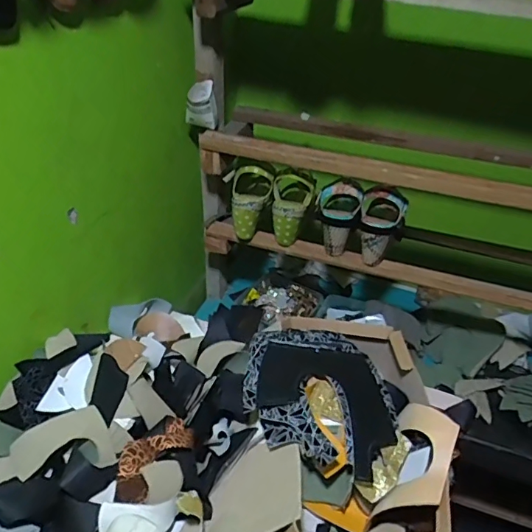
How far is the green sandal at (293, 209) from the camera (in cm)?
94.5
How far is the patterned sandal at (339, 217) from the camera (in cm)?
92.5
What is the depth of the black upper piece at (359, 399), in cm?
66.7
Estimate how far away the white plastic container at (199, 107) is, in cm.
91.8
